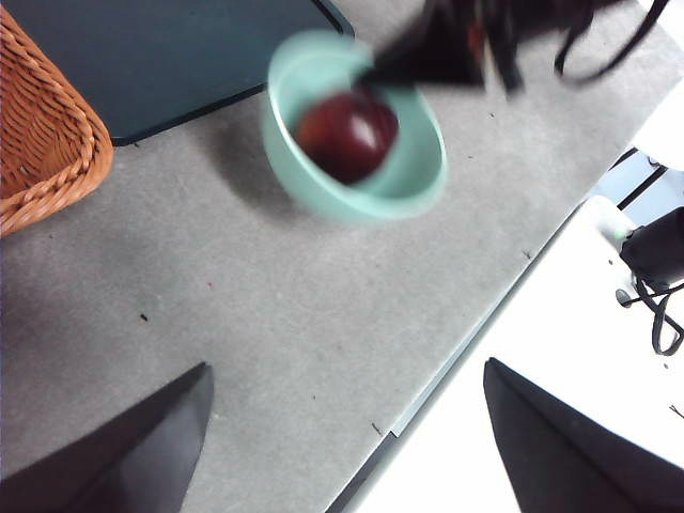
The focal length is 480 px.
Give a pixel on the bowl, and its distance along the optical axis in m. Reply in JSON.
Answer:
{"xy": [357, 206], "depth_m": 0.295}

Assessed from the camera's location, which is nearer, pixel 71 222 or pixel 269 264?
pixel 71 222

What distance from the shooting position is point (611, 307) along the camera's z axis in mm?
449

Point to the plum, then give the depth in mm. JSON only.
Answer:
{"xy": [348, 135], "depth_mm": 304}

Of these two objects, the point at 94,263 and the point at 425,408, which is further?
the point at 425,408

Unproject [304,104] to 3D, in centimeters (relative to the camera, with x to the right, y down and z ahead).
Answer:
(-3.2, -10.5, 33.4)

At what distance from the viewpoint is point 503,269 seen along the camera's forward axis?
418 mm

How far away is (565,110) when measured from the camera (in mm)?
566

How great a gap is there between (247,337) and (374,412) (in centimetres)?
9.6

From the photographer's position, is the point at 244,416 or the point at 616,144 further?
the point at 616,144

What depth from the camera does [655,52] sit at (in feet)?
2.421

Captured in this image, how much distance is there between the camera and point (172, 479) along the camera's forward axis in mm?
100

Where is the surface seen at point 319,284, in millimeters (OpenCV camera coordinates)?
(-22, 19, 341)

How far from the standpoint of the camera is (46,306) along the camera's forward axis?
0.878 feet

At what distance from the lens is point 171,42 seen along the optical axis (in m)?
0.374

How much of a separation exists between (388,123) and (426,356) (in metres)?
0.166

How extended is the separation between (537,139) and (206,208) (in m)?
0.363

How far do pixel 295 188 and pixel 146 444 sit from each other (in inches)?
8.90

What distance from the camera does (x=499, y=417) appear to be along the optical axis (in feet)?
0.358
